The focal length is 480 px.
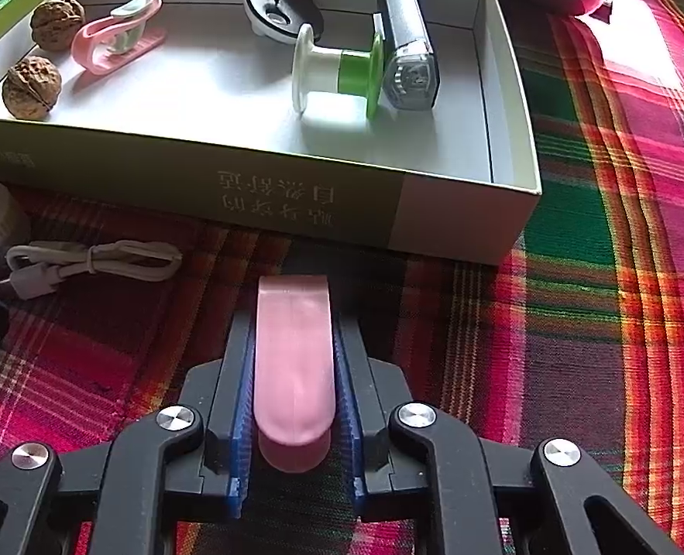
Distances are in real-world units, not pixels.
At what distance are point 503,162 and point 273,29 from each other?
0.112 meters

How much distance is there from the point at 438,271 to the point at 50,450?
0.115 meters

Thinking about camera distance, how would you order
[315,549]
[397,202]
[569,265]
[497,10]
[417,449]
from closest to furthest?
[417,449]
[315,549]
[397,202]
[569,265]
[497,10]

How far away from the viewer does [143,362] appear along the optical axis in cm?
12.5

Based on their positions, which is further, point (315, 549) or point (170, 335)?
point (170, 335)

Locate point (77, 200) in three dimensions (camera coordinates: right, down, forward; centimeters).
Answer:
(-9.4, -2.5, 15.1)

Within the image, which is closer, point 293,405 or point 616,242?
point 293,405

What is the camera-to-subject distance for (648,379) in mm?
129

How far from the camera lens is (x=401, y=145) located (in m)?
0.170

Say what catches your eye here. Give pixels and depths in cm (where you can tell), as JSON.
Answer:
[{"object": "shallow green box", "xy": [152, 160], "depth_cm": 12.4}, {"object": "green-and-white spool", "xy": [338, 71], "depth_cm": 15.8}, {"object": "bundled white cable", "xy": [94, 265]}]

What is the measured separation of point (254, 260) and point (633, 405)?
128 mm

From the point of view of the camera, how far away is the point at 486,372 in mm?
130

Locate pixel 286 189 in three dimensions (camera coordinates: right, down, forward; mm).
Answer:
(-15, -24, 127)

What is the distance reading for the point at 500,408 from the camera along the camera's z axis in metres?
0.125

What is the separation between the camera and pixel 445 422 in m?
0.084

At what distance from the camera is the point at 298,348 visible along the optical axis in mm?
107

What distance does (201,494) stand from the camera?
2.72 inches

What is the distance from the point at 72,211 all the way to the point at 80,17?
0.120 metres
